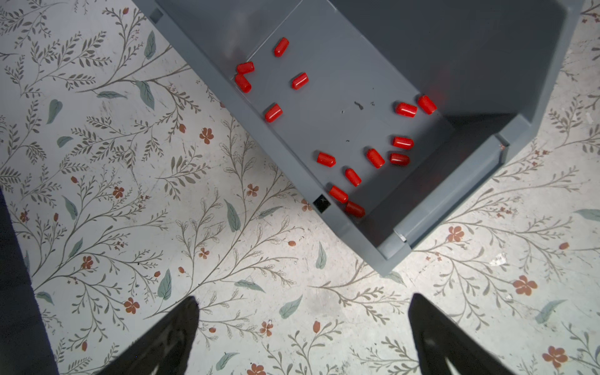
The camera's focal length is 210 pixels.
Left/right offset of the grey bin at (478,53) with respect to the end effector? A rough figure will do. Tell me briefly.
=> It comes to 118 mm right.
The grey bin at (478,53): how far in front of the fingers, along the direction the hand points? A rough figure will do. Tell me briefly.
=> Around 99 mm forward.
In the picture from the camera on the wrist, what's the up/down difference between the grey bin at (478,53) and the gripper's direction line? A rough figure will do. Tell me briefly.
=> It's 99 mm up.
